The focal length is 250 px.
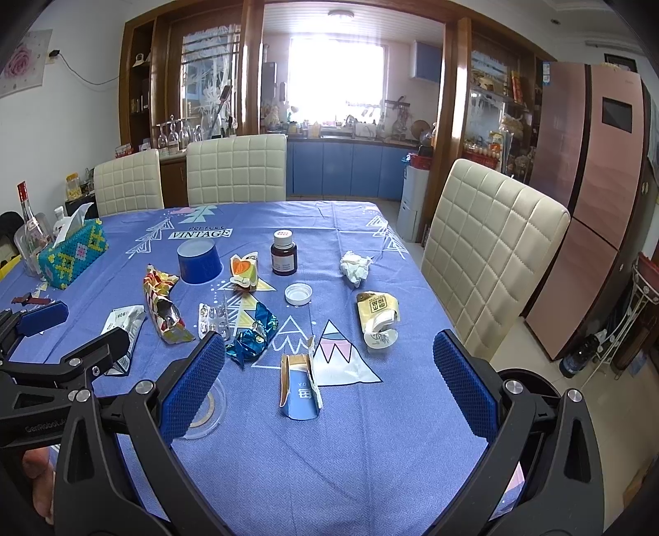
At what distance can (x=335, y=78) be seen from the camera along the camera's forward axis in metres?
2.83

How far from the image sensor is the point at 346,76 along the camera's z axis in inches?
110.95

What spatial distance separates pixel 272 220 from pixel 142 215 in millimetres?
484

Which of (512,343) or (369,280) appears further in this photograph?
(512,343)

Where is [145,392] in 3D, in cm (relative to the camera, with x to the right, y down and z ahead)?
(-5.9, 4.1, 5.8)

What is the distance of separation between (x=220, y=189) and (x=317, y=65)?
121.54 inches

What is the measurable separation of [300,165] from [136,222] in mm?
2695

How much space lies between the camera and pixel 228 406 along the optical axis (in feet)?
0.73

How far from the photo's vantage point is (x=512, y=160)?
4.959 feet

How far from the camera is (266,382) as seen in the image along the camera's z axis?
255 millimetres

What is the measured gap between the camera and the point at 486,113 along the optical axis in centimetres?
157.7

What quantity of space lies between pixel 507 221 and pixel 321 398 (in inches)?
18.51

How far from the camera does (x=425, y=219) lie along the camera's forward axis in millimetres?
2129

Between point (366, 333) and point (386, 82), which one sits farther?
point (386, 82)

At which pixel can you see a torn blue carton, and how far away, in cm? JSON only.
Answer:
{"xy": [300, 388], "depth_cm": 25.0}

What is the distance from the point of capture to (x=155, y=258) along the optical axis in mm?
456

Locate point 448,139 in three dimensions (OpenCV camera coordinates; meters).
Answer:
(0.952, -0.992, 1.678)

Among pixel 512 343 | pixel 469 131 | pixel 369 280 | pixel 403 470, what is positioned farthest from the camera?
pixel 469 131
